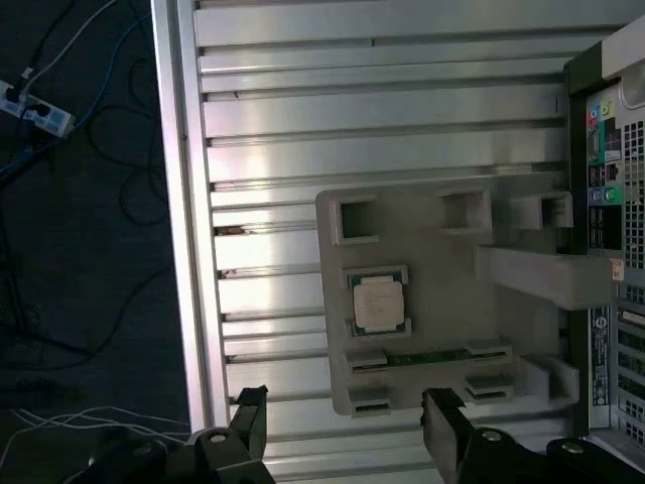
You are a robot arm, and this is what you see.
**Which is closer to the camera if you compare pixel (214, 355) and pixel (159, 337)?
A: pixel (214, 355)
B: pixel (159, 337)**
A

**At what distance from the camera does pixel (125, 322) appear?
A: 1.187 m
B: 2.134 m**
A

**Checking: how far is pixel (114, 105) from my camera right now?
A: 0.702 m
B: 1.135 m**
B

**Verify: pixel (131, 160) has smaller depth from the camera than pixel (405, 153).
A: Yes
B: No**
B

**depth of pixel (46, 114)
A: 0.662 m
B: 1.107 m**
B

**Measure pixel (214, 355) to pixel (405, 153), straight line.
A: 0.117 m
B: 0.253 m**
B

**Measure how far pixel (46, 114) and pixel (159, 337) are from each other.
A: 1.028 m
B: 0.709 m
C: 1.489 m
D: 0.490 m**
B

